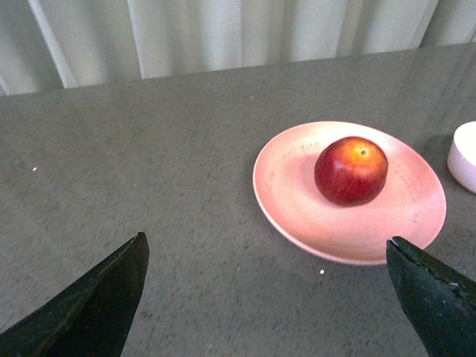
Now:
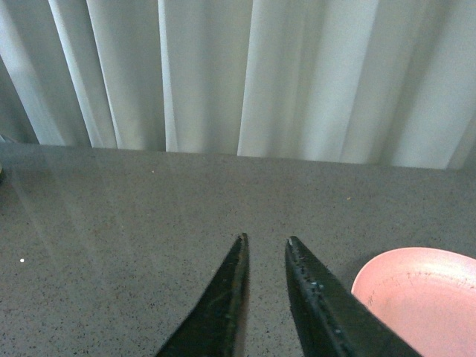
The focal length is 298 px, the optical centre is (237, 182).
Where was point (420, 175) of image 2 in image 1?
[314, 66]
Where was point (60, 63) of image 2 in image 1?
out of view
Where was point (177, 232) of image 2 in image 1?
[93, 161]
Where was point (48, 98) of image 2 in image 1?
out of view
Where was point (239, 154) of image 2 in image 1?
[143, 76]
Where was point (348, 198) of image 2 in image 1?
[252, 97]
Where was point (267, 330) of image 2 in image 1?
[190, 217]
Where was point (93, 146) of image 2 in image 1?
out of view
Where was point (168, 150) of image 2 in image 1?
[67, 86]
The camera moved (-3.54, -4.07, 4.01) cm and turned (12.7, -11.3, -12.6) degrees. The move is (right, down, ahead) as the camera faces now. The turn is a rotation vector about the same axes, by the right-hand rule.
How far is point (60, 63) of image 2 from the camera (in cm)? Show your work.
Match in image 1: out of view, so can't triangulate
Estimated depth ~ 58.0 cm
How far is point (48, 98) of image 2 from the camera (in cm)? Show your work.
Match in image 1: out of view, so can't triangulate
Estimated depth ~ 60.4 cm
